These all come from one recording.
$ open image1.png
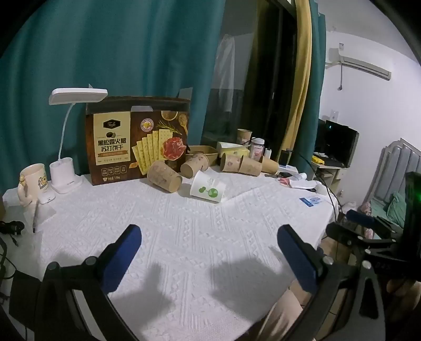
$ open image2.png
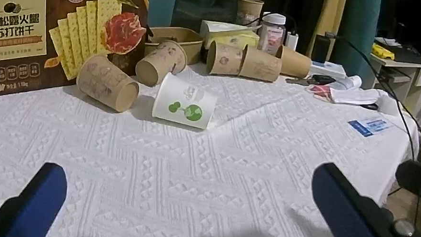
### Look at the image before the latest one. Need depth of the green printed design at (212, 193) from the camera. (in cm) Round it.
41

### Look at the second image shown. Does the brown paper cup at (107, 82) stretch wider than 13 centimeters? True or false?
False.

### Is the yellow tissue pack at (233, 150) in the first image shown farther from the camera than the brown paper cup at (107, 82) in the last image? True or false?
True.

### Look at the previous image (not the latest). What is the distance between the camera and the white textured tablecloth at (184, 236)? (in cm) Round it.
31

